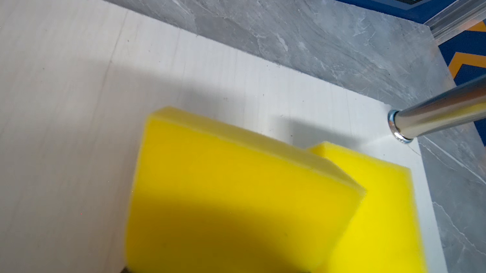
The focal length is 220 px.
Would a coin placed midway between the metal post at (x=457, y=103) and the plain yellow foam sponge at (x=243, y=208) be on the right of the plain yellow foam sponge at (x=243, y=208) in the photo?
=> yes
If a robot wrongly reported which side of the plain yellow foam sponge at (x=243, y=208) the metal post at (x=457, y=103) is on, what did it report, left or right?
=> left
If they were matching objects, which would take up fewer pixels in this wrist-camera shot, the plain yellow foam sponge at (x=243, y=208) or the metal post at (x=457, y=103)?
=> the metal post
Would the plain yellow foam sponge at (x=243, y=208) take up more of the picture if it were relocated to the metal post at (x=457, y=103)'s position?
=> no
